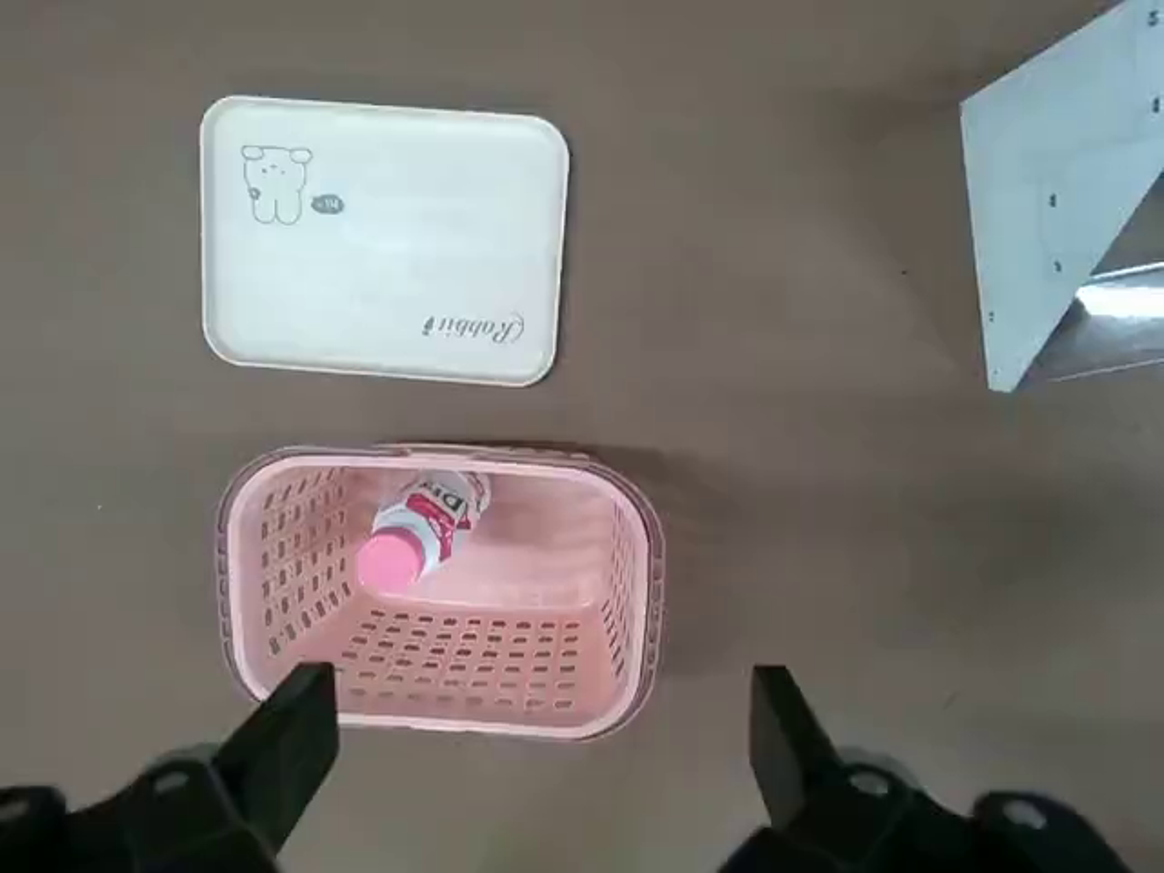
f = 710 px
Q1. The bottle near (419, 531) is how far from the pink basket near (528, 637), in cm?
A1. Looks like 20.9 centimeters.

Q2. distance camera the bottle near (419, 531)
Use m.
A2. Close to 0.454 meters.

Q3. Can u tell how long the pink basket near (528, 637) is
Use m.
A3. I make the pink basket near (528, 637) about 0.299 meters.

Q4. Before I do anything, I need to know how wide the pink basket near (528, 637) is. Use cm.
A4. Something like 20.4 centimeters.

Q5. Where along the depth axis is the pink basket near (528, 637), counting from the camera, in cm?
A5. Somewhere near 62.0 centimeters.

